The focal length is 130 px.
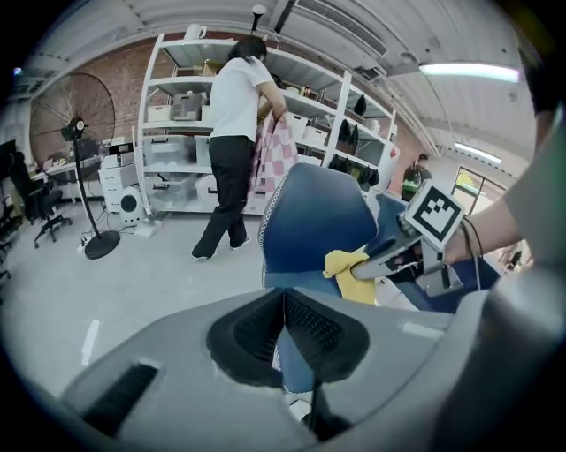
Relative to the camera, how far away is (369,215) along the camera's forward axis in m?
0.470

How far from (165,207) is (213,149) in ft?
3.421

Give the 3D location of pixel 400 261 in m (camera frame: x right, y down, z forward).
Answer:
(0.167, 0.054, 0.150)

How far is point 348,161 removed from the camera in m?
1.540

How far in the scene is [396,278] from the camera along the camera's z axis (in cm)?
18.3

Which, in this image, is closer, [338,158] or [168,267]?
[168,267]

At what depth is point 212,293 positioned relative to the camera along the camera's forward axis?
761 millimetres

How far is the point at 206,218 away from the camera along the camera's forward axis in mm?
1471

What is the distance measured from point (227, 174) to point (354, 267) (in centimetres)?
72.5

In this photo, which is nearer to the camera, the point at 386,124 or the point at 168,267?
the point at 168,267

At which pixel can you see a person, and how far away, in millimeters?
(232, 142), 598 millimeters

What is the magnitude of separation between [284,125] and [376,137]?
1.683 m

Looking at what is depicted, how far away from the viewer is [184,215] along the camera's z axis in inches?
55.23

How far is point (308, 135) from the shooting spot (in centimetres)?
129.9

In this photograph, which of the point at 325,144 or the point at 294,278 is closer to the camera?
the point at 294,278

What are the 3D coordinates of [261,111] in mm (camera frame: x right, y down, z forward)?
(-131, -675, 653)

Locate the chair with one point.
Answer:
(314, 225)

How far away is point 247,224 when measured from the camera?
1.558 metres

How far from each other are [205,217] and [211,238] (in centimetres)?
75.0
